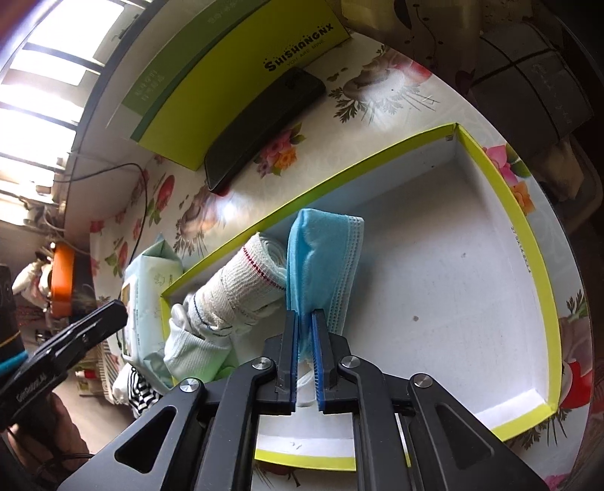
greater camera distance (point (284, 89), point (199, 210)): point (199, 210)
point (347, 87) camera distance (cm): 16.6
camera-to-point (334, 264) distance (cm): 11.6
